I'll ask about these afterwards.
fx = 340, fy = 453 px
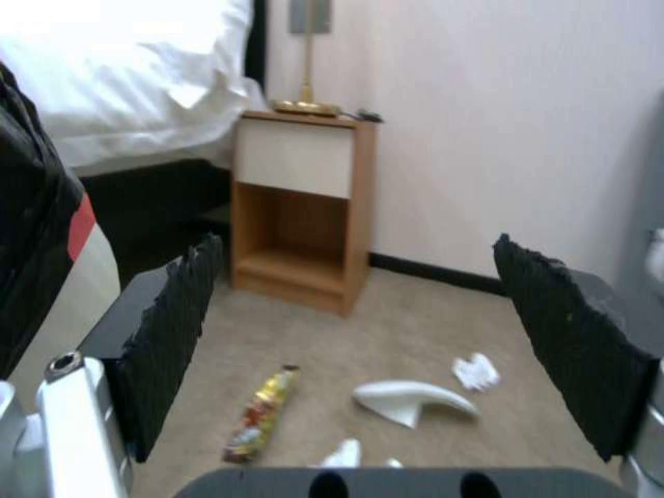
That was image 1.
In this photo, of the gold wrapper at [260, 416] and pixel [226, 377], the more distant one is pixel [226, 377].
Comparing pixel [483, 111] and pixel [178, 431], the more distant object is pixel [483, 111].
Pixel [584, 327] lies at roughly 0.085 metres from the camera.
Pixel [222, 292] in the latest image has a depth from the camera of 1.078 metres.
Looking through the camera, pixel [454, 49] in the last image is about 1.144 metres away.
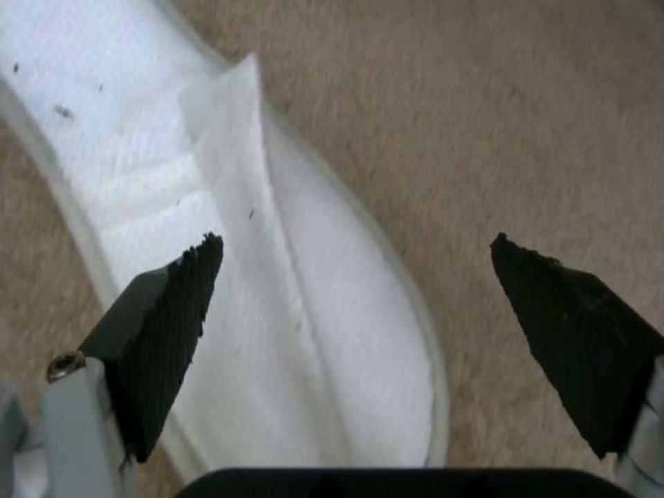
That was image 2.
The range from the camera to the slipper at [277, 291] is 0.153 metres.
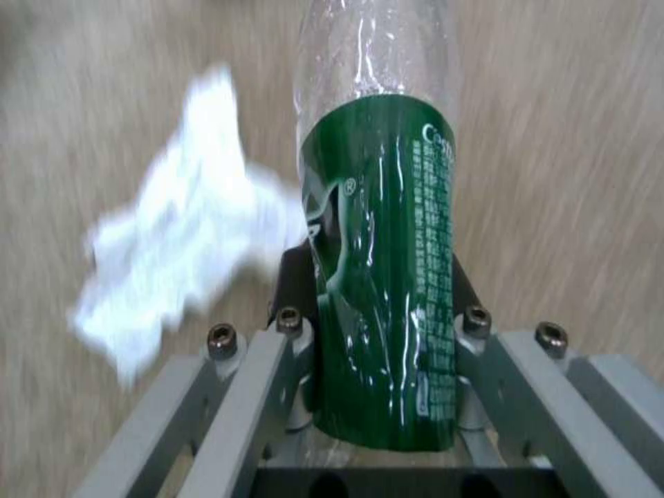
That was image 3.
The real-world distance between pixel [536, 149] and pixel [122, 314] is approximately 0.206 metres.
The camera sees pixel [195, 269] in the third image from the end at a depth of 0.101 metres.
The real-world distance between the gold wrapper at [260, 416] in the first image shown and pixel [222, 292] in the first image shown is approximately 0.505 metres.
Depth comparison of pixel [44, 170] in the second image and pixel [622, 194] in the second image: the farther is pixel [622, 194] in the second image.
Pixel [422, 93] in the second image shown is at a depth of 0.217 metres.
